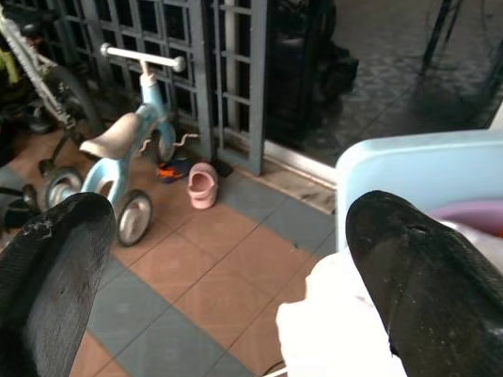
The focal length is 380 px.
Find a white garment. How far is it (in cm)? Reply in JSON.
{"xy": [342, 347], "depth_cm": 29.5}
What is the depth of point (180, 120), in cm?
137.4
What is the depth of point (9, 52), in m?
1.511
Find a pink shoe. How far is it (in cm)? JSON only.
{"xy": [202, 185], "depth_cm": 121.3}
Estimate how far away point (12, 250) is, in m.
0.067
